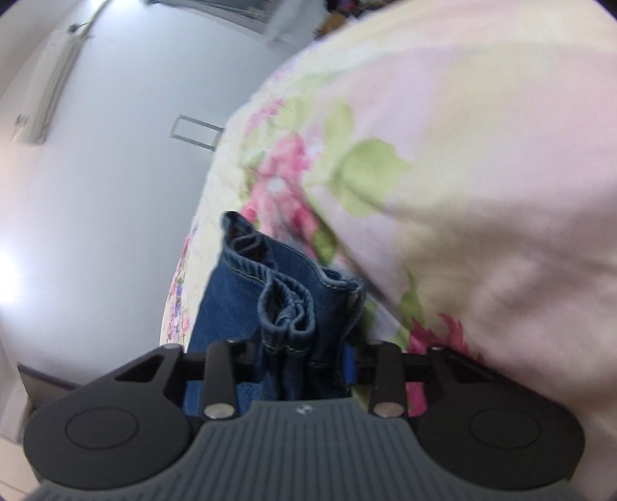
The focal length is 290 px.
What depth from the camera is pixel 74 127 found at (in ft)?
4.630

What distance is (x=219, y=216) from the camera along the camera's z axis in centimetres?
46.5

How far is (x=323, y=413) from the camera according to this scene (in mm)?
55

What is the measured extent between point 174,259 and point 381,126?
2.195 metres

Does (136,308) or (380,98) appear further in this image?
(136,308)

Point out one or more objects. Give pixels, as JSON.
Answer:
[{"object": "pants", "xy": [285, 308]}]

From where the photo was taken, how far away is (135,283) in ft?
6.558

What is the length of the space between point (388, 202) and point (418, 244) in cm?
2.0

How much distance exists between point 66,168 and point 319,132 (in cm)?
227.6

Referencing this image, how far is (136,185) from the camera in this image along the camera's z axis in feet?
5.745

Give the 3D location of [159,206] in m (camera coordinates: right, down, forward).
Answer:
(-1.049, -0.374, 1.865)

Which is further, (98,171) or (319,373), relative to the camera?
(98,171)

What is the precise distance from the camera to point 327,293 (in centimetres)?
10.6

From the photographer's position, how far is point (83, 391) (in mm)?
51

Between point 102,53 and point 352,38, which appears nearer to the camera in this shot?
point 352,38

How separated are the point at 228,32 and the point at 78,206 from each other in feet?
5.523

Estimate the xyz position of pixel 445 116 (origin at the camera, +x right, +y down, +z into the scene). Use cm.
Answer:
(4.6, -4.6, 7.8)

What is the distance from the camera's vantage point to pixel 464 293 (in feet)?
0.254
